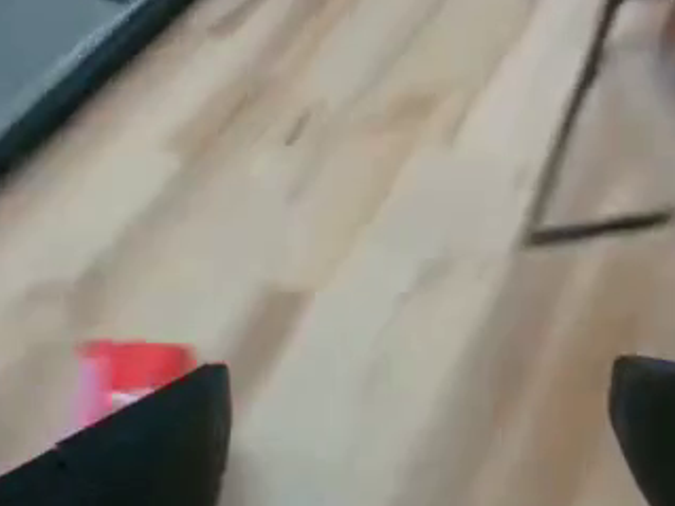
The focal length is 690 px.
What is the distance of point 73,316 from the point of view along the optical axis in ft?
1.361

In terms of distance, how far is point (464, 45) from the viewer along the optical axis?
568mm

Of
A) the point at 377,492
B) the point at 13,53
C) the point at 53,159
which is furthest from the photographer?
the point at 13,53

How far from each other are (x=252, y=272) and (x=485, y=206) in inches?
6.45

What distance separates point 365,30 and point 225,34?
116 millimetres

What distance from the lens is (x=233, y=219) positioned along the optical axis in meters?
0.462

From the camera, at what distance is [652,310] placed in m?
0.414

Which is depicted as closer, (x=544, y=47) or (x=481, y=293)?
(x=481, y=293)

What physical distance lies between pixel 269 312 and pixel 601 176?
253 mm

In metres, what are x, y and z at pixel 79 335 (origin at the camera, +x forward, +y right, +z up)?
(0.407, -0.152, -0.049)

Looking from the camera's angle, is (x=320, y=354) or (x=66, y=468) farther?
(x=320, y=354)

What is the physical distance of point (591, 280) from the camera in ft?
1.406

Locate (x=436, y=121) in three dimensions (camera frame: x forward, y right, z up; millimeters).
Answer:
(515, 75, 98)

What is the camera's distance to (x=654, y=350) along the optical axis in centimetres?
39.6

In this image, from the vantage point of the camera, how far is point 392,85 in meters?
0.539

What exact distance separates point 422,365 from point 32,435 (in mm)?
218

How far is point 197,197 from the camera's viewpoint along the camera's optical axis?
0.472m

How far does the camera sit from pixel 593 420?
0.372 metres

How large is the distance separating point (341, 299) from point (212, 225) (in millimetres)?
103

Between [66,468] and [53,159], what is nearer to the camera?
[66,468]

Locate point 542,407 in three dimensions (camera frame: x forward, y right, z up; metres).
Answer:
(0.377, 0.115, -0.087)

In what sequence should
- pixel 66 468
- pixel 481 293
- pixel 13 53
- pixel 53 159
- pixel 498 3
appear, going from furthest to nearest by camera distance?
pixel 13 53 → pixel 498 3 → pixel 53 159 → pixel 481 293 → pixel 66 468

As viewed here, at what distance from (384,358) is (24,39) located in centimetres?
173.1
